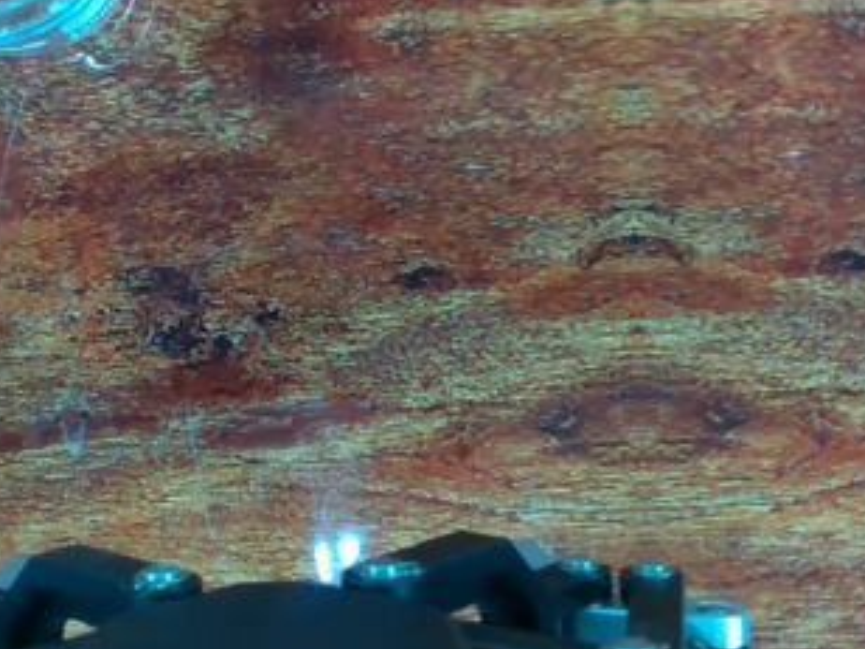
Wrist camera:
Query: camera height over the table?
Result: 44.8 cm
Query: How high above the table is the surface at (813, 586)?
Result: 0.0 cm
